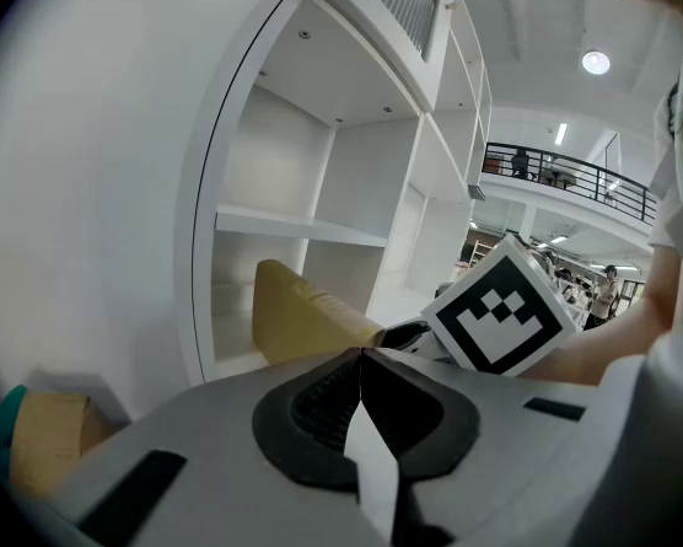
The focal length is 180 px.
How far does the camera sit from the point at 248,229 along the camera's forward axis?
0.15 meters

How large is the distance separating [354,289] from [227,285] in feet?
0.89

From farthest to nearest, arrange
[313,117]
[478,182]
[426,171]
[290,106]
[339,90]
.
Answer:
1. [478,182]
2. [426,171]
3. [313,117]
4. [290,106]
5. [339,90]

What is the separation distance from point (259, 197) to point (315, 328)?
29.6 cm

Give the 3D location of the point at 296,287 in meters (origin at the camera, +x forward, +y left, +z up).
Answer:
(0.245, 0.059, -0.018)

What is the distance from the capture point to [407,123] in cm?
26.1

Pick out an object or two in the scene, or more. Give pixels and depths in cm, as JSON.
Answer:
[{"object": "book", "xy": [299, 320], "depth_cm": 23.5}]

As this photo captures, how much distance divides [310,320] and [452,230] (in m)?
0.89

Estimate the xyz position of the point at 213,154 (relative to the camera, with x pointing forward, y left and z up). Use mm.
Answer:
(108, 98, 86)

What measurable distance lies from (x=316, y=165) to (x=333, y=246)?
206 millimetres

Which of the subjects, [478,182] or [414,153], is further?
[478,182]

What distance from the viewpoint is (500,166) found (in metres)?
3.07

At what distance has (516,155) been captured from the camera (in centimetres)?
276.8

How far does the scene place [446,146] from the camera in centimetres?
34.3

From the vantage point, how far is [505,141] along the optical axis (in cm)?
282.5

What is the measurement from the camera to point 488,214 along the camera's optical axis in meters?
3.58

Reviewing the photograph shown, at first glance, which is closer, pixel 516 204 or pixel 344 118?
pixel 344 118

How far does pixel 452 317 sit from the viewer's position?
92 millimetres
